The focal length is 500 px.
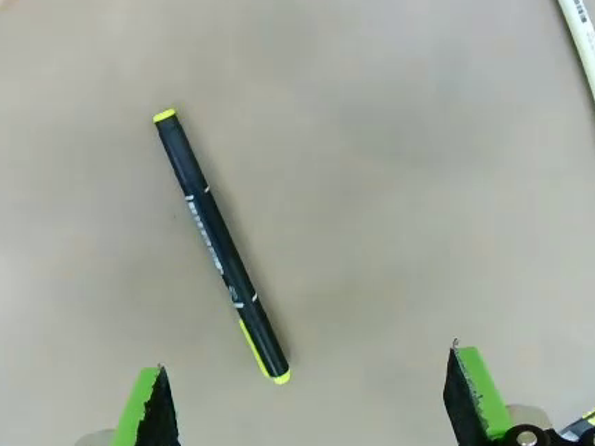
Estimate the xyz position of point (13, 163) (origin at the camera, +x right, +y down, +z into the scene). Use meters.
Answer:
(-0.124, -0.026, 0.194)

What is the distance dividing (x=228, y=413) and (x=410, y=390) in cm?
9.5

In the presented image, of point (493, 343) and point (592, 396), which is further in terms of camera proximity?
point (592, 396)

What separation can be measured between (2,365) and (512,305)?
26.9cm

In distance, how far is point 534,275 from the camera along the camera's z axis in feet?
0.731

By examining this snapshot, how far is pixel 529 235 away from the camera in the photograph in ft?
0.705

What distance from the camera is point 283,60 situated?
0.184 m

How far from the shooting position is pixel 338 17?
0.179 meters

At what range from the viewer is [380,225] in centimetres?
21.0

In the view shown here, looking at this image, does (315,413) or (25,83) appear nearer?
(25,83)

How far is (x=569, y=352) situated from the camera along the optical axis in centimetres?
24.2

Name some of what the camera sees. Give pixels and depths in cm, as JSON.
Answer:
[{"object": "black pen", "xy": [221, 246], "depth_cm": 20.2}]

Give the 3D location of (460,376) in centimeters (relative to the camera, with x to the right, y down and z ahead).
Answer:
(4.4, 4.1, 12.5)

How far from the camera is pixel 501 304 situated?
228 mm

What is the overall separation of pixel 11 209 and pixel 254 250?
11.3cm

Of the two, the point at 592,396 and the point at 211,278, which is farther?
the point at 592,396

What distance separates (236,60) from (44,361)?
0.591ft

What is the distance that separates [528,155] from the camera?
201 millimetres
